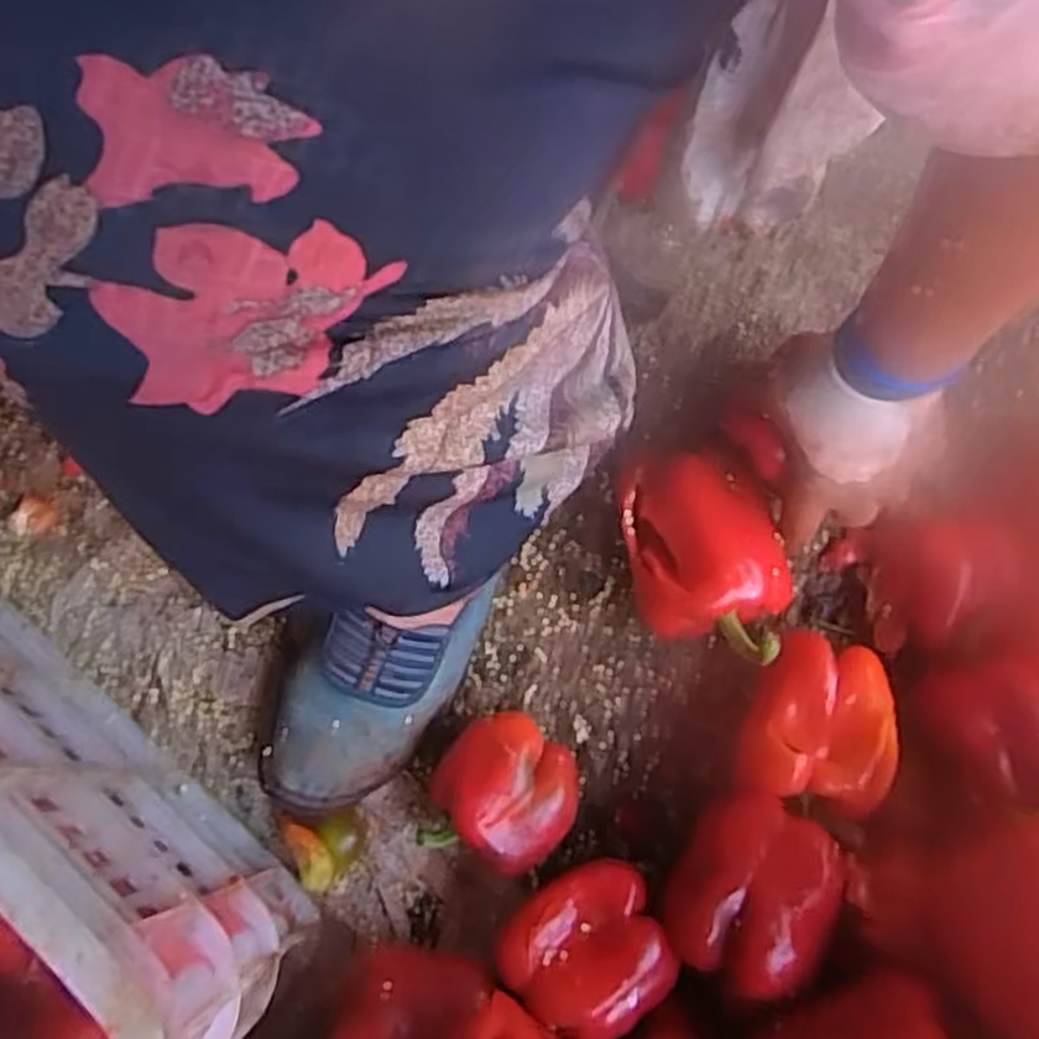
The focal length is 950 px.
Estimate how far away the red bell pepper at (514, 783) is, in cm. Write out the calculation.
Edge pixels: (453, 742), (565, 836)
Real size ≈ 8.6 cm
Apparent size = sqrt((565 - 453)^2 + (836 - 742)^2) = 146 px
Depth = focal length * real size / apparent size = 950 * 8.6 / 146 = 56.0 cm
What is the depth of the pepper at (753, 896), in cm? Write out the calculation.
Edge pixels: (815, 822), (729, 994)
Real size ≈ 10.4 cm
Apparent size = sqrt((815 - 729)^2 + (994 - 822)^2) = 192 px
Depth = focal length * real size / apparent size = 950 * 10.4 / 192 = 51.5 cm
